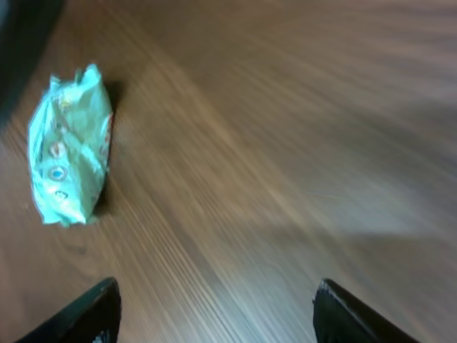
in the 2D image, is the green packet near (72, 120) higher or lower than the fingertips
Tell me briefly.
In the 2D image, the green packet near (72, 120) appears higher than the fingertips.
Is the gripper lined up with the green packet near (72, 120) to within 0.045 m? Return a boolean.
false
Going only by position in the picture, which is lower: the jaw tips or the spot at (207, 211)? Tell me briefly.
The jaw tips are lower in the picture.
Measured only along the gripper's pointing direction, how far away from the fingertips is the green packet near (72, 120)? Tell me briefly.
0.157 m forward.
